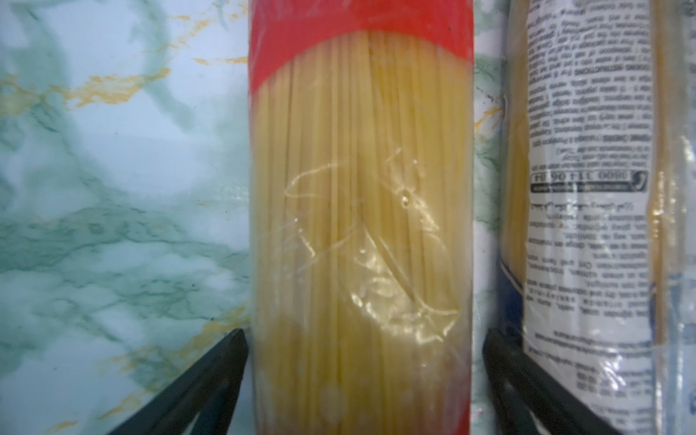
Query: How far is pixel 649,251 to the red-ended bag at 358,189, in cm? Leave out the unit.
Result: 10.1
Query: What depth would a depth sensor at the camera report for the red-ended bag at 358,189, in cm? Leave out the unit.
Result: 6.9
Query: So how far away from us is pixel 353,177 in this picture, in cm? Leave out the unit.
Result: 7.0
Query: what is distance of pixel 649,251 to the camera
Measure in cm. Leave out the unit.
Result: 8.3
Query: What is the distance between the camera and pixel 567,182, in cm? Leave out the unit.
Result: 8.5
Query: In terms of distance to the camera, which is greater: pixel 444,286 or pixel 120,313?
Result: pixel 120,313
Query: Which is further into the scene, pixel 494,76 or pixel 410,248?
Result: pixel 494,76
